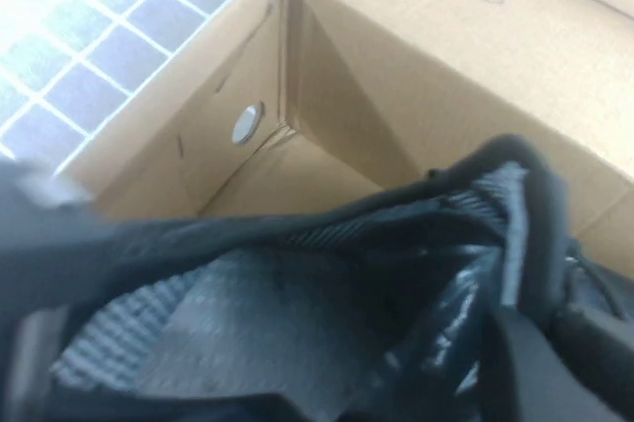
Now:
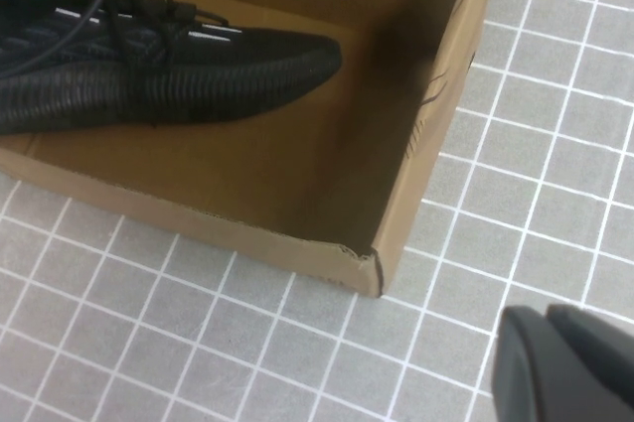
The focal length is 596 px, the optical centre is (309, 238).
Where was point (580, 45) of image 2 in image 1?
out of view
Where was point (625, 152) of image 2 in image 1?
out of view
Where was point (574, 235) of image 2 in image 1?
out of view
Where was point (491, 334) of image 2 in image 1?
out of view
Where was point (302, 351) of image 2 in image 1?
out of view
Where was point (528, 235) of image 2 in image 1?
out of view
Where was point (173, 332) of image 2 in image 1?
out of view
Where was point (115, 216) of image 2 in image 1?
out of view
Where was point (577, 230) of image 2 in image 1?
out of view
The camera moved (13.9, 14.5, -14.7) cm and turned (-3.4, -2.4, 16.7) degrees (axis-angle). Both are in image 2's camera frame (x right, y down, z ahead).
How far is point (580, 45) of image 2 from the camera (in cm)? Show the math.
Same point in image 1: out of view, so can't triangulate
Estimated depth ≈ 46.3 cm
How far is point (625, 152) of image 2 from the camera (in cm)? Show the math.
Same point in image 1: out of view, so can't triangulate
Estimated depth ≈ 43.4 cm
